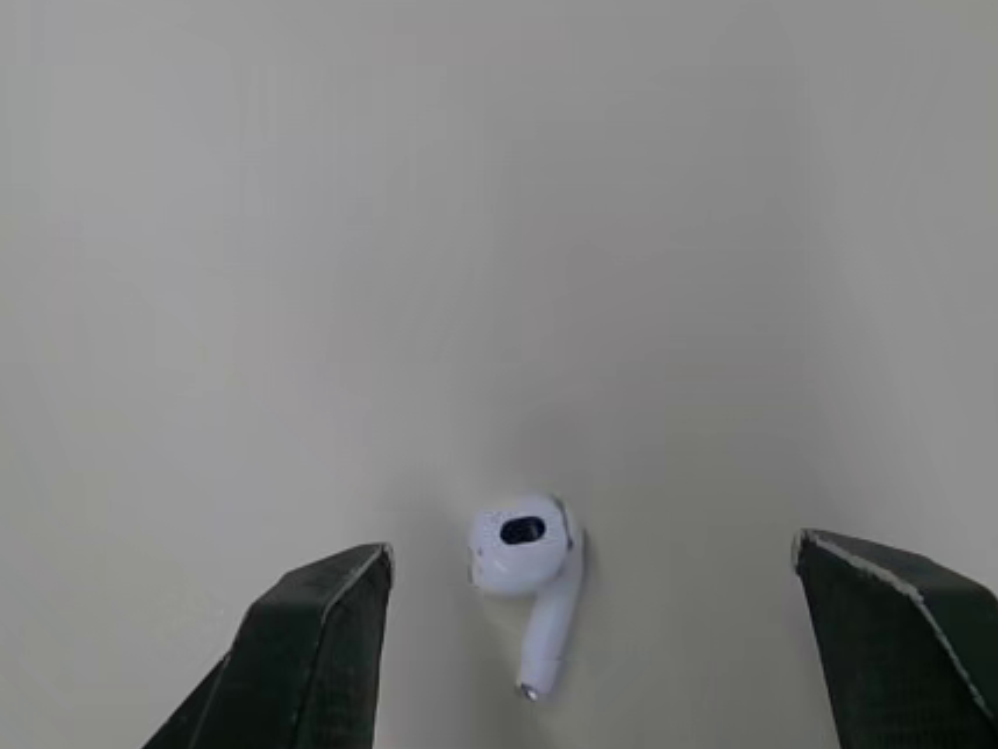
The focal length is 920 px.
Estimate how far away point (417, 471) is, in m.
0.130
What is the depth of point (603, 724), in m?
0.129
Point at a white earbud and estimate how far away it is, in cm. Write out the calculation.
Position in the image: (524, 543)
Edges: (525, 498), (525, 696)
Apparent size = 696 - 498 = 198 px
True size ≈ 2.8 cm
Depth = focal length · true size / apparent size = 920 · 2.8 / 198 = 13.0 cm
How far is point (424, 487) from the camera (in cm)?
13.0
